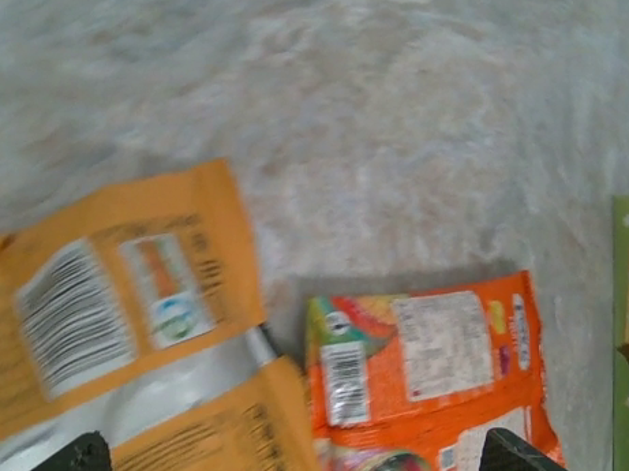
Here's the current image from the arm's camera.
Only counting the approach direction, the orange snack packet at (415, 373) is forward of the fingertip plane by 5.2 inches.
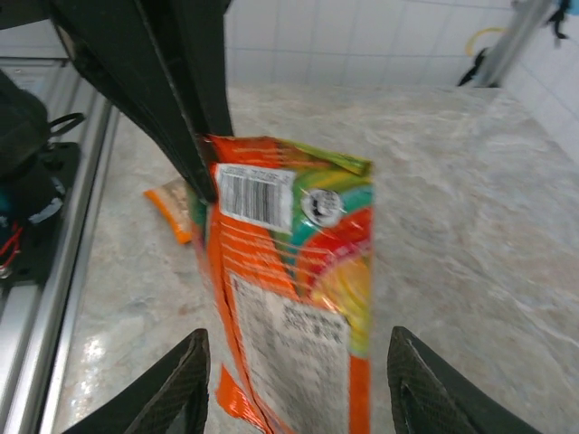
Only counting the approach direction, the orange-yellow packet at (169, 196) is forward of the fingertip plane by 11.9 inches.
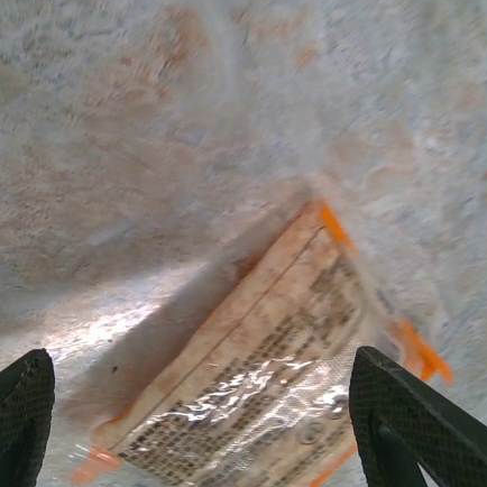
Only counting the approach direction, the packet is forward of the fingertip plane by 0.4 inches.
